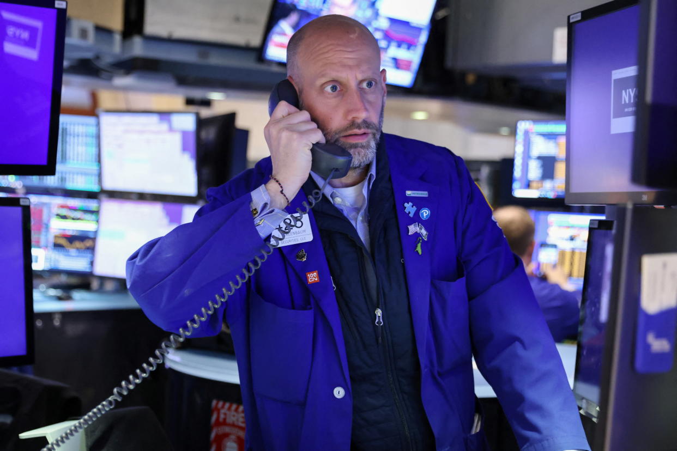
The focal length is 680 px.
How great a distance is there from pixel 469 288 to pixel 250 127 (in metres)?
5.96

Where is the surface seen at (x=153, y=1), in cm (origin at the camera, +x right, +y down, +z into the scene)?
(-112, -136, 410)

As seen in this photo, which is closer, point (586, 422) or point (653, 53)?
point (653, 53)

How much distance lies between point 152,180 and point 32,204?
654 mm

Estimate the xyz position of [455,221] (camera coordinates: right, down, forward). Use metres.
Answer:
(0.27, -0.01, 1.56)

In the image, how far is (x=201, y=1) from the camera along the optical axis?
425cm

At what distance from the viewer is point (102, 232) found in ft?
10.6

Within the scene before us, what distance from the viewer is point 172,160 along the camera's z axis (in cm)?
312

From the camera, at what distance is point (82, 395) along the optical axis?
312cm

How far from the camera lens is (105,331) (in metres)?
3.12

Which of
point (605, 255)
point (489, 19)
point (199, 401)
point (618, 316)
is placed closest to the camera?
point (618, 316)

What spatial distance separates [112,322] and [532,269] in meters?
2.00

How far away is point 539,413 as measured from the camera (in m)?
1.35

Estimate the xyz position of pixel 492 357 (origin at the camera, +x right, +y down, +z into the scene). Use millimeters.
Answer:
(333, 286, 1466)

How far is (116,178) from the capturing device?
323 centimetres

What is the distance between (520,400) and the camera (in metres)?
1.39

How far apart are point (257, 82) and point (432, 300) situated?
165 inches

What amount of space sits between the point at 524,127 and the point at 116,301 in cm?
213

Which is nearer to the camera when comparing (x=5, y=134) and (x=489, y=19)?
(x=5, y=134)

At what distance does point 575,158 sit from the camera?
1447mm

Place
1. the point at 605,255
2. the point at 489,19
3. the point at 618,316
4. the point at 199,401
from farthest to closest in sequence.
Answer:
1. the point at 489,19
2. the point at 199,401
3. the point at 605,255
4. the point at 618,316

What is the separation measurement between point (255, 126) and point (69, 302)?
4.29m

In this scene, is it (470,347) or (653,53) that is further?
(470,347)
